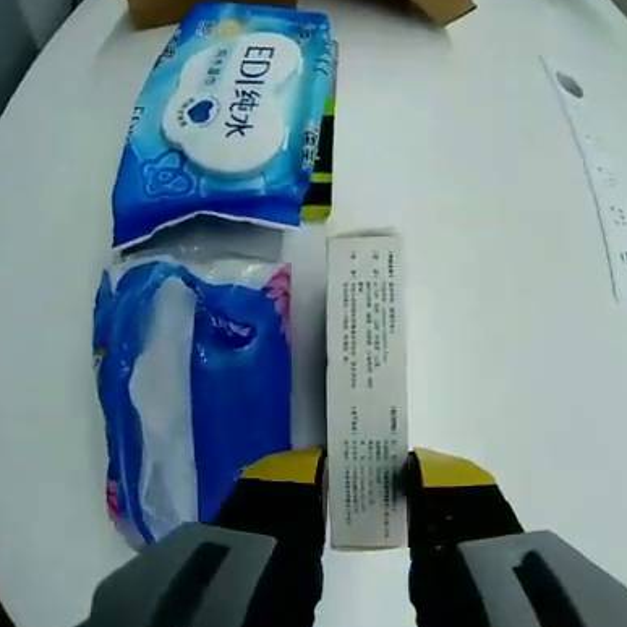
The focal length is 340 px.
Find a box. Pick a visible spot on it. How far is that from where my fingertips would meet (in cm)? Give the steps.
Where the fingertips would meet: pixel (394, 428), depth ≈ 12.8 cm
Box: pixel (366, 274), depth ≈ 12.6 cm
Ahead = object depth − fingertip depth = 12.6 − 12.8 = -0.2 cm
Right of the fingertips ≈ -1.1 cm
Down from the fingertips ≈ -6.1 cm
Straight-line distance = √(ahead² + right² + down²) = √((-0.2)² + (-1.1)² + (-6.1)²) = 6.2 cm
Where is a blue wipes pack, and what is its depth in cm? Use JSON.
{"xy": [222, 136], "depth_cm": 15.1}
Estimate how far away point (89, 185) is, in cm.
15.8
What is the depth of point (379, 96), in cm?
21.8
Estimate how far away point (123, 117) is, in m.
0.17
